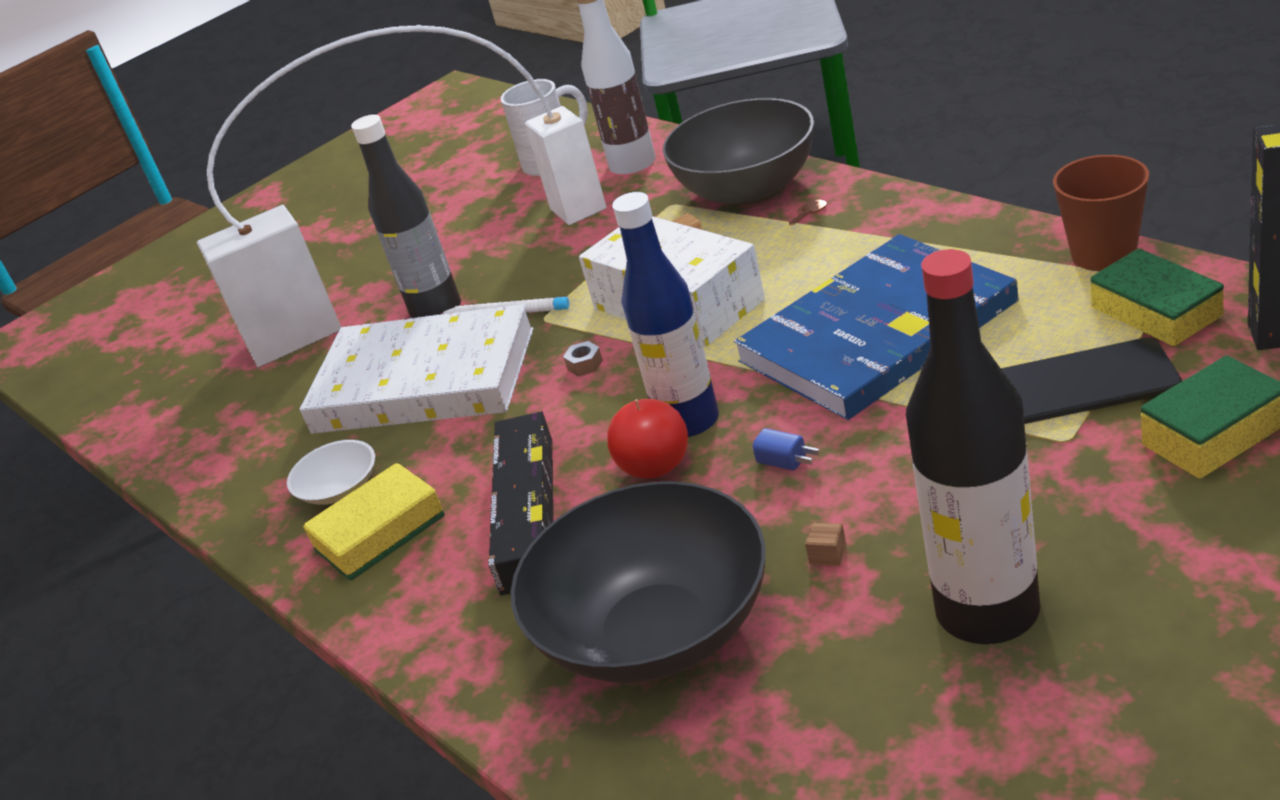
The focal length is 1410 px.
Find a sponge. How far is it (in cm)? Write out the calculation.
Position in the image: (1157, 296)
Opposite edges: (1098, 272), (1213, 321)
Apparent size = sqrt((1213 - 1098)**2 + (321 - 272)**2) = 125 px
Physical size ~ 10.7 cm
Depth = focal length * physical size / apparent size = 1410 * 10.7 / 125 = 120.7 cm
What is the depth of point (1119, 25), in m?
3.73
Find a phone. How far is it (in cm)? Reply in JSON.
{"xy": [1092, 379], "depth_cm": 120.2}
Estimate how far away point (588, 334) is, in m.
1.46
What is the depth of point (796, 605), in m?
1.08
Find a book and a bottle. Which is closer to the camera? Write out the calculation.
Book: at (419, 370), depth ~ 142.0 cm
Bottle: at (663, 320), depth ~ 120.9 cm
Comparison: 120.9 < 142.0
Answer: bottle
